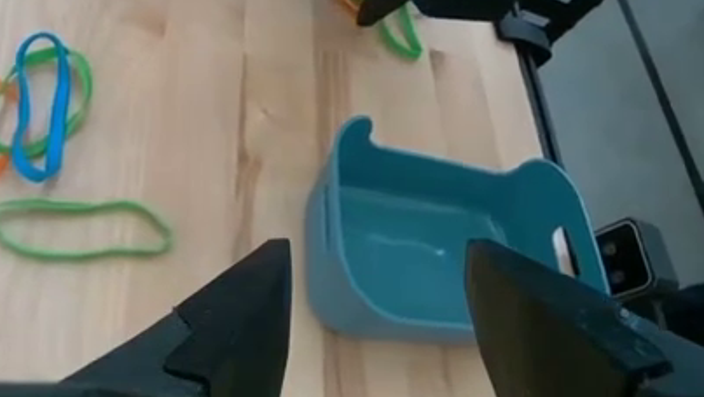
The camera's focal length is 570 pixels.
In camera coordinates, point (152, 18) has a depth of thirteen inches.
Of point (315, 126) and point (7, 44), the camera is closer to point (7, 44).
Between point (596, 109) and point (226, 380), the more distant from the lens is point (596, 109).
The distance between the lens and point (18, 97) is ten inches.
